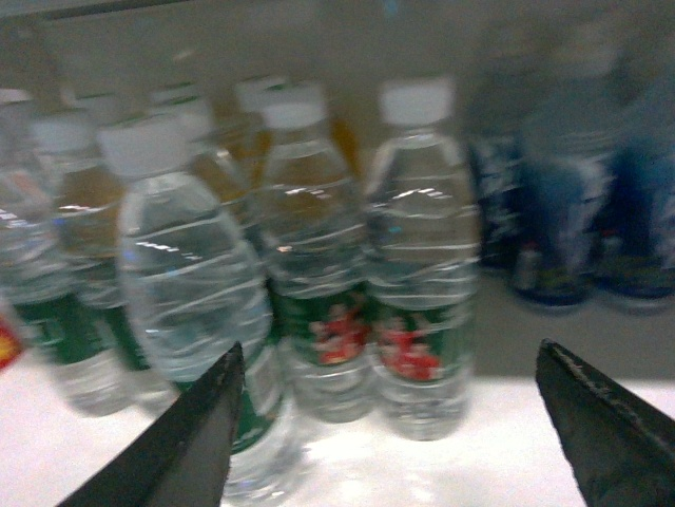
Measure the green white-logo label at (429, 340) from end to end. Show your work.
True size ≈ 5.6 cm
Endpoints: (378, 342), (473, 339)
Size in the image = √((473 - 378)² + (342 - 339)²) = 95 px
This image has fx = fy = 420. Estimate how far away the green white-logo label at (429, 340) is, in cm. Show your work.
Depth = focal length · true size / size in the image = 420 · 5.6 / 95 = 24.8 cm
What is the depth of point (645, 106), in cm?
29.8
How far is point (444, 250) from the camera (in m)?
0.212
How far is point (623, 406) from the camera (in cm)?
7.6
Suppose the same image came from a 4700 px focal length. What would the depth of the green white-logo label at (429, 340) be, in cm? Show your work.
Depth = focal length · true size / size in the image = 4700 · 5.6 / 95 = 277.1 cm
